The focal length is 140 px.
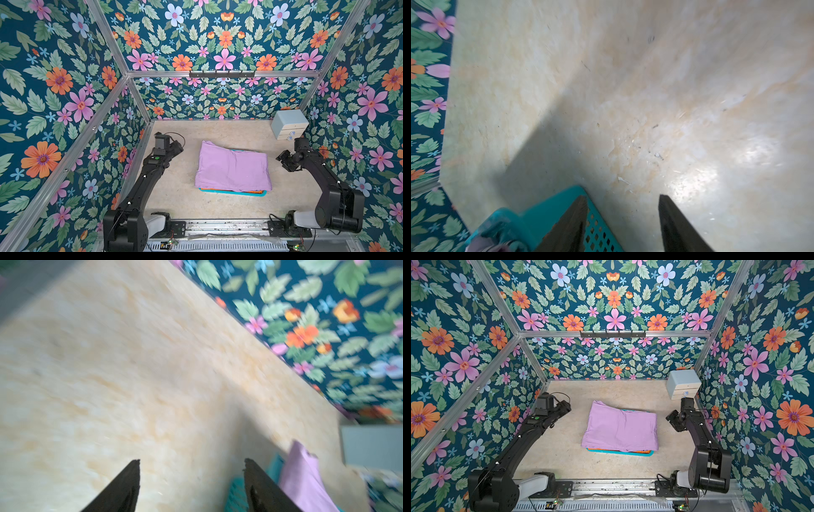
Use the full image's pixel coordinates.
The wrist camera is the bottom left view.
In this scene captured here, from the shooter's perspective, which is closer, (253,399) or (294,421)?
(253,399)

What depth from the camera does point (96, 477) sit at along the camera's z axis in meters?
0.199

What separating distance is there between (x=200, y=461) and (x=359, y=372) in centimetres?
58.8

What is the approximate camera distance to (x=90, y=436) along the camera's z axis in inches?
8.15

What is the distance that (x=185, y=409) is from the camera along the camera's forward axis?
28.4 cm

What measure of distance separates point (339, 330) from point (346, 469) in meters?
0.465

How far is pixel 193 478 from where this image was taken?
10.15 inches

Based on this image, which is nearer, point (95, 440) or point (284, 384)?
point (95, 440)

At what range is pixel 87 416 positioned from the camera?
0.692 ft

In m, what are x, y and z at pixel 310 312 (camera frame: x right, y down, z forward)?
(0.306, -0.185, 0.377)

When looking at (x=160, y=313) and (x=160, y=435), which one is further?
(x=160, y=313)

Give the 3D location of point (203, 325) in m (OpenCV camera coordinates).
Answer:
(0.019, -0.147, 0.362)

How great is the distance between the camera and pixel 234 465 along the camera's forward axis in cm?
30.1

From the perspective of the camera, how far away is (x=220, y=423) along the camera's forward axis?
31.3 centimetres

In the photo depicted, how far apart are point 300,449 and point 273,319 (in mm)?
351

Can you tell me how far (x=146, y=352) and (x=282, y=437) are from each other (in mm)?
405

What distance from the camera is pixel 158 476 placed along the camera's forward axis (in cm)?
23.3
